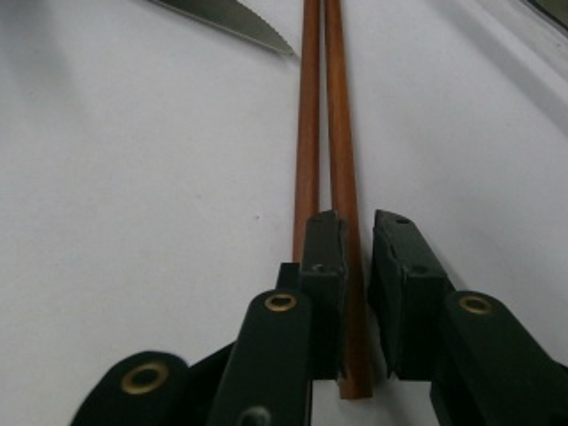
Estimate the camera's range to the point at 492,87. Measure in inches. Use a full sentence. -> The distance between the lens and the point at 492,87 is 5.1 inches.
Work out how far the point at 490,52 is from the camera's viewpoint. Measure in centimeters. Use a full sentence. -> The camera sees the point at 490,52 at a depth of 13.5 centimeters.
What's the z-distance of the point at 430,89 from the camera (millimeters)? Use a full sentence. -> The distance from the camera to the point at 430,89 is 133 millimeters.
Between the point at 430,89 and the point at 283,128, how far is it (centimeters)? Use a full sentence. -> As the crow flies, the point at 283,128 to the point at 430,89 is 5.4 centimeters.
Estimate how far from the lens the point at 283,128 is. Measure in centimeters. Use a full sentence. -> The distance between the lens and the point at 283,128 is 13.7 centimeters.
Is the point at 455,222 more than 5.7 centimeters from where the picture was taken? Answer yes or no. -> Yes.
